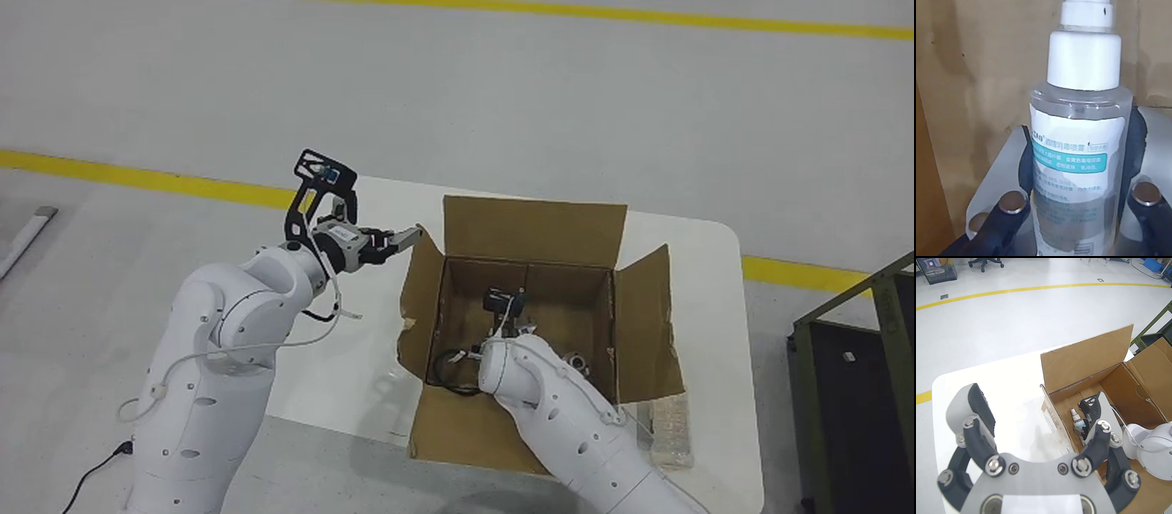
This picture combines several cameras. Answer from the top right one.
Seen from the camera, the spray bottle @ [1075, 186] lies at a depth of 10.5 centimeters.
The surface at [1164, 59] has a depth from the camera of 11.1 centimeters.
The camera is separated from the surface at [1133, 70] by 11.7 centimeters.
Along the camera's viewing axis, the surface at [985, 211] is 9.2 centimeters out.
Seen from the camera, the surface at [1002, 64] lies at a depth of 13.8 centimeters.
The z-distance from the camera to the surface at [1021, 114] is 14.4 centimeters.
